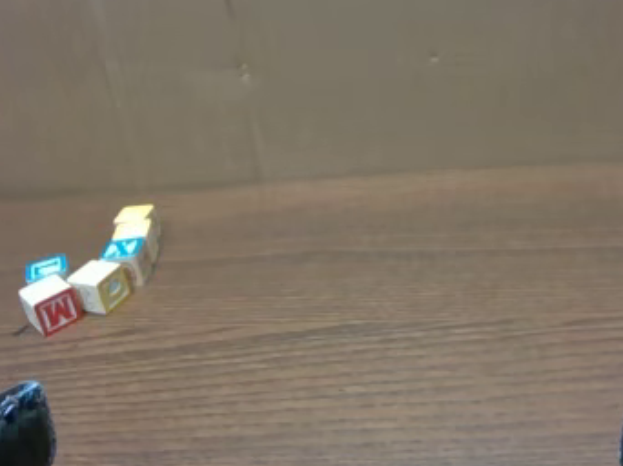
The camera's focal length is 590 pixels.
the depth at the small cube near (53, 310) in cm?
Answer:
44cm.
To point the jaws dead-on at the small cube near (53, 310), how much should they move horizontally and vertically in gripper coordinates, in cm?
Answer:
21cm left, 19cm down.
